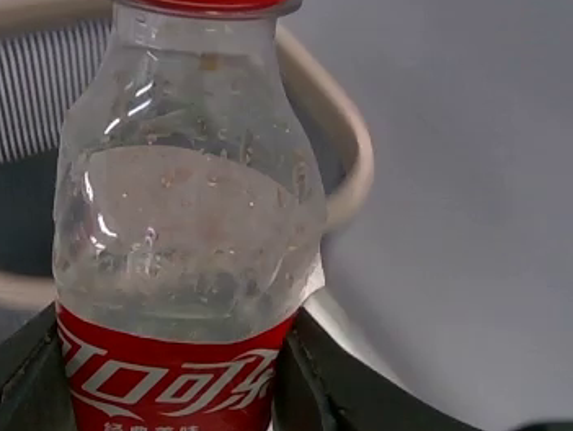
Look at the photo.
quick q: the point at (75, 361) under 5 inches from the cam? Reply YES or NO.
YES
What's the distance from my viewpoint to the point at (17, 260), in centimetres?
about 48.3 centimetres
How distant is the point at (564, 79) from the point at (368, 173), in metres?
about 0.151 metres
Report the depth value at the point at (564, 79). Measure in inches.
about 16.2 inches
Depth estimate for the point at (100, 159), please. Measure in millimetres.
about 96 millimetres
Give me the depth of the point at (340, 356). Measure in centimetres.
about 10.5 centimetres
